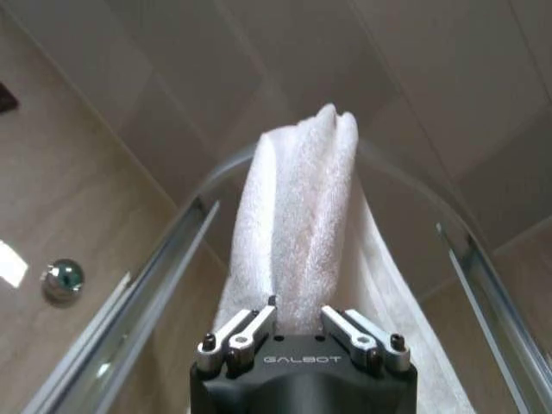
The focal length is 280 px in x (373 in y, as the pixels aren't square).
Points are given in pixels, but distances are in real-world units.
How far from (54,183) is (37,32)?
1.589 feet

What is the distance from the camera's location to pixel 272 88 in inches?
36.34

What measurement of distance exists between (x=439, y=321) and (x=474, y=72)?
640 millimetres

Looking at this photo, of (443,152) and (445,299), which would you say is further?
(445,299)

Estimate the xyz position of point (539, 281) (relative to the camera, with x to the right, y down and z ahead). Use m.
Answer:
(0.801, 0.160, 0.851)

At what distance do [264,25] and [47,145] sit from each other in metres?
0.742

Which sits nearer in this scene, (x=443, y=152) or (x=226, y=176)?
(x=226, y=176)

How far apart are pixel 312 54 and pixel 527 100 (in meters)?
0.643

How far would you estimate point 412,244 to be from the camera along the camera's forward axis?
40.13 inches

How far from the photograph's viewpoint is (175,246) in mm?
539

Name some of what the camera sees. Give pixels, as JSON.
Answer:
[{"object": "white towel", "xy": [301, 232]}]

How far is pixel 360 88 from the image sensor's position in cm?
87.9

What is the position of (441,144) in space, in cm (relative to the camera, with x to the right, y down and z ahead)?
(52.7, -16.4, 90.0)

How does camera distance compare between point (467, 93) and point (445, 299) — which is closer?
point (467, 93)

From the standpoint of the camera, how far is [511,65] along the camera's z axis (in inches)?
31.33

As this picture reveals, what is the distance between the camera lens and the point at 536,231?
3.083 feet

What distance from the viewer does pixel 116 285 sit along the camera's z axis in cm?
84.2

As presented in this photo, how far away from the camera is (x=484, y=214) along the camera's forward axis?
95.9 cm
